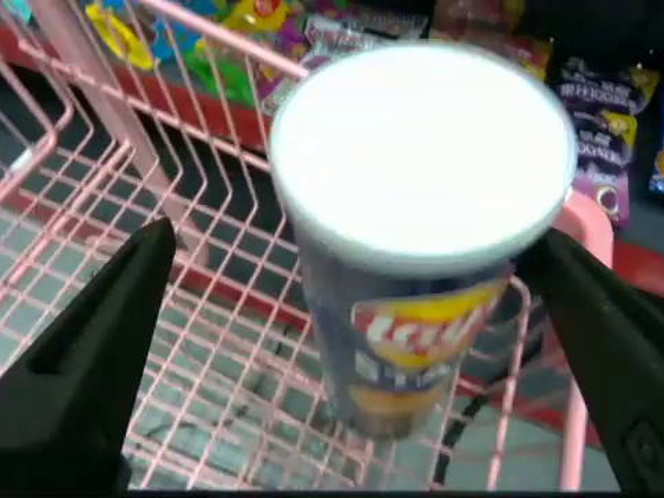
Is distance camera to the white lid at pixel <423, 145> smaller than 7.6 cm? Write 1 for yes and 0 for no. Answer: 0
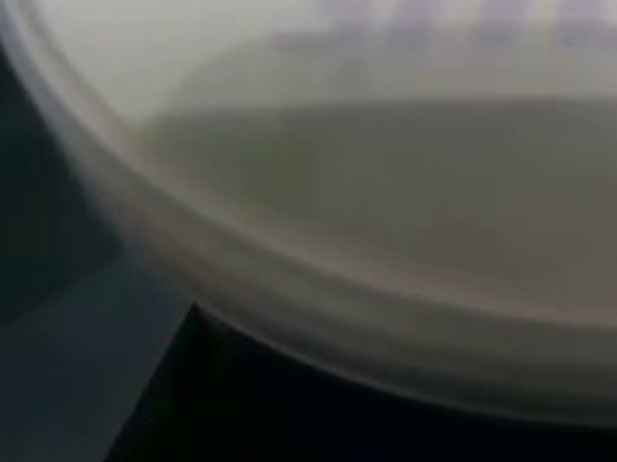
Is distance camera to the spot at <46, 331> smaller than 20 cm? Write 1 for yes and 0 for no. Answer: 0
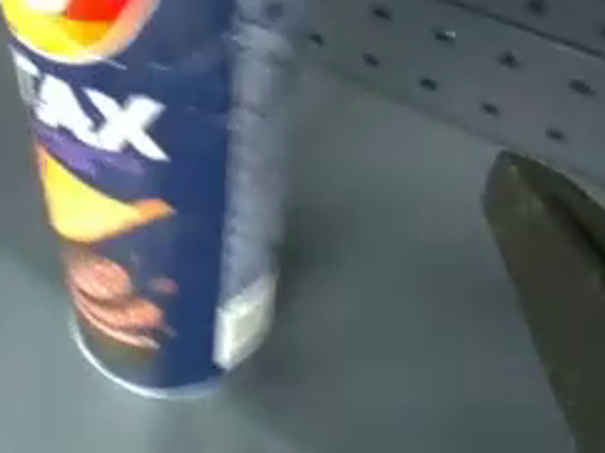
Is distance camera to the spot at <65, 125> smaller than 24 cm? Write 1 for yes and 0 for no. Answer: 1
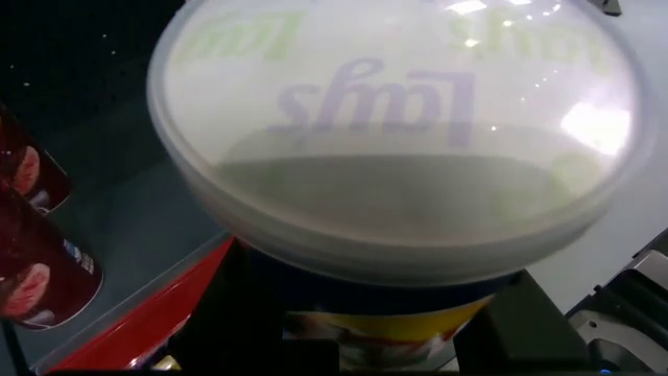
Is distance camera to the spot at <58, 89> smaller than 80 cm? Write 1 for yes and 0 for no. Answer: 1
